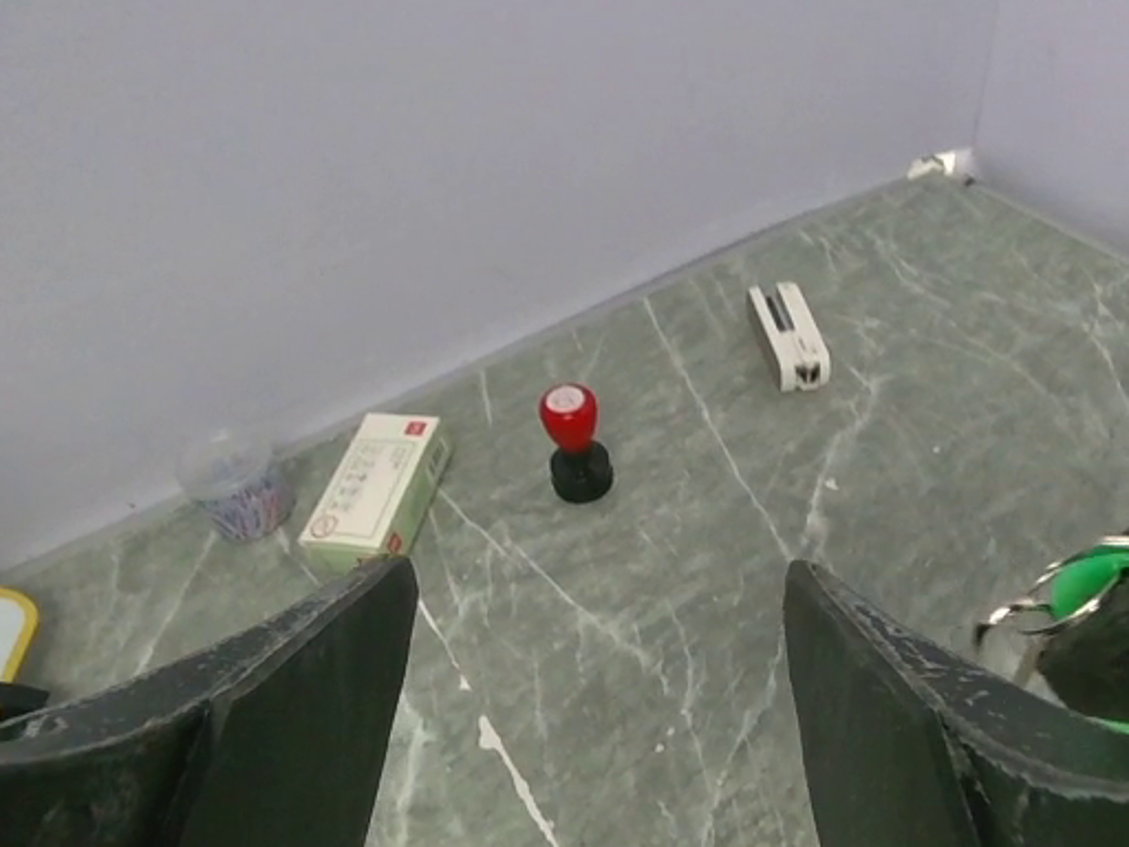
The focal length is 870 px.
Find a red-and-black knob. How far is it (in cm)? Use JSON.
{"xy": [572, 442], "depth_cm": 53.5}
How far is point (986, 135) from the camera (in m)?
0.822
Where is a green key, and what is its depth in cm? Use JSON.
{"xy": [1099, 581], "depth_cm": 11.6}
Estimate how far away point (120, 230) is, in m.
0.513
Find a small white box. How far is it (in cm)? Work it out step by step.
Location: (378, 486)
Edge pixels: (335, 468), (424, 516)
Size in pixels = √((424 - 335)² + (516 - 468)²) = 101 px
Actual size ≈ 6.6 cm
Distance from the camera = focal length · actual size / size in pixels = 870 · 6.6 / 101 = 56.9 cm
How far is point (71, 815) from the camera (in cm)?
6.2
